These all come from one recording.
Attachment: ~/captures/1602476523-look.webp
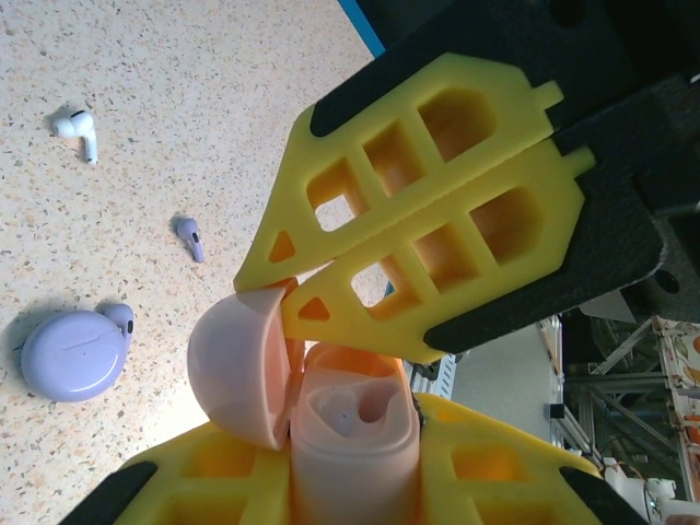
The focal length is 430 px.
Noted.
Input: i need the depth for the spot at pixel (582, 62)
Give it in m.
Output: Seen from the camera, the spot at pixel (582, 62) lies at a depth of 0.062 metres.
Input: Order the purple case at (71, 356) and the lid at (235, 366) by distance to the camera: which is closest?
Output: The purple case at (71, 356) and the lid at (235, 366) differ in depth, and the closer of them is the lid.
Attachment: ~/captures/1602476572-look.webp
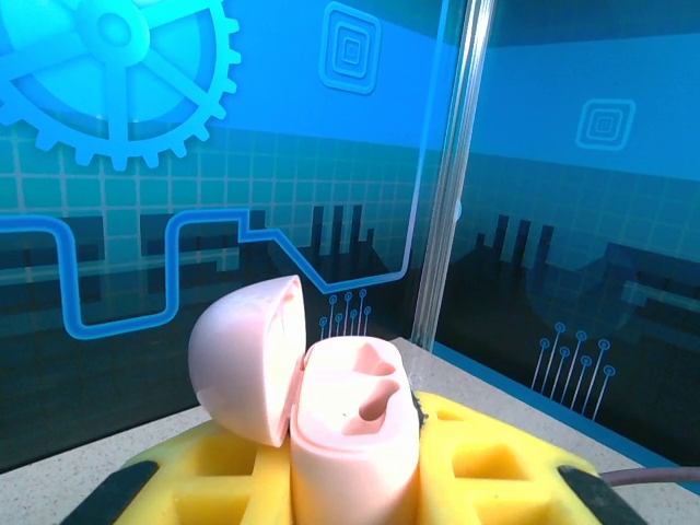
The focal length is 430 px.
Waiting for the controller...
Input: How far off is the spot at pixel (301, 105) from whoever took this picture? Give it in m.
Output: The spot at pixel (301, 105) appears at a camera distance of 0.619 metres.
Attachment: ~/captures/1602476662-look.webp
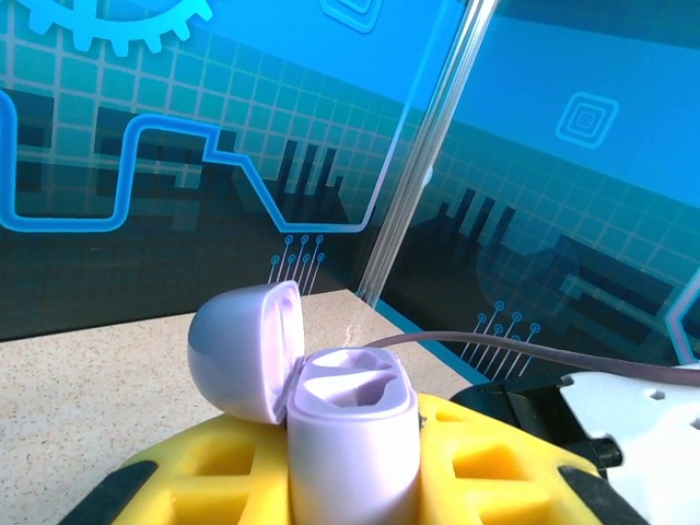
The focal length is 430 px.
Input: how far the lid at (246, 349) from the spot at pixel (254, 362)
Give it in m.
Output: The straight-line distance between the lid at (246, 349) and the spot at pixel (254, 362) is 0.002 metres.
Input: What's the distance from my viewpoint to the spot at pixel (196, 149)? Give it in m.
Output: Along the camera's viewing axis, the spot at pixel (196, 149) is 0.559 metres out.
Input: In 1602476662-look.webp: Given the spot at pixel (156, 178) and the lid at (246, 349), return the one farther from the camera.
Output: Given the spot at pixel (156, 178) and the lid at (246, 349), the farther one from the lens is the spot at pixel (156, 178).
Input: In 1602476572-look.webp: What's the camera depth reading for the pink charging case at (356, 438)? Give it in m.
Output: The pink charging case at (356, 438) lies at roughly 0.061 metres from the camera.
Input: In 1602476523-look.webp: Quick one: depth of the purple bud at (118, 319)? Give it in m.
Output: From the lens, the purple bud at (118, 319) is about 0.253 metres away.
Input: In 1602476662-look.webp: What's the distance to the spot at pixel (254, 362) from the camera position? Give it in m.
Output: The spot at pixel (254, 362) has a depth from the camera of 0.063 metres.
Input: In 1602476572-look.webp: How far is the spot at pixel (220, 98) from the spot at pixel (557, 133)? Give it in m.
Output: The spot at pixel (220, 98) and the spot at pixel (557, 133) sit about 0.546 metres from each other.
